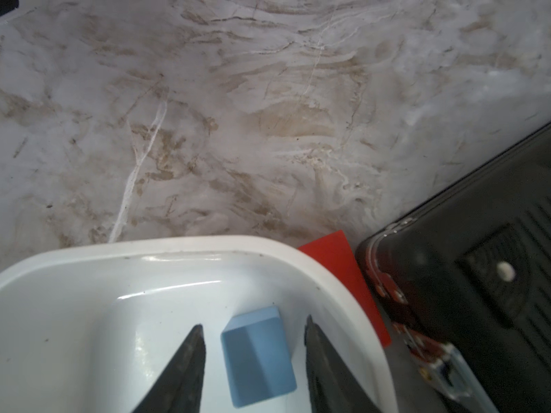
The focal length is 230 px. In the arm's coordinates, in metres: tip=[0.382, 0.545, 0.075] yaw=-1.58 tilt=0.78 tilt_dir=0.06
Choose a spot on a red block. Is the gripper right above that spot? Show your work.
Red block: at (335, 257)
Going straight down, the gripper lands at: (259, 330)
Offset right in the image ≈ 0.042 m
Offset up in the image ≈ 0.033 m
Image right, in the arm's axes = (cos(yaw), sin(yaw)) = (cos(-1.58), sin(-1.58)) = (-0.009, -1.000)
Image up, in the arm's axes = (-sin(yaw), cos(yaw)) = (1.000, -0.009)
Move = offset right × image right + offset up × image up = 0.042 × (-0.009, -1.000) + 0.033 × (1.000, -0.009) = (0.033, -0.042) m
Goal = tip + move = (0.382, 0.545) + (0.033, -0.042) = (0.415, 0.503) m
Distance to move = √(0.033² + (-0.042)²) = 0.053 m
Lined up (within 0.02 m)? 0.053 ≥ 0.02, so no
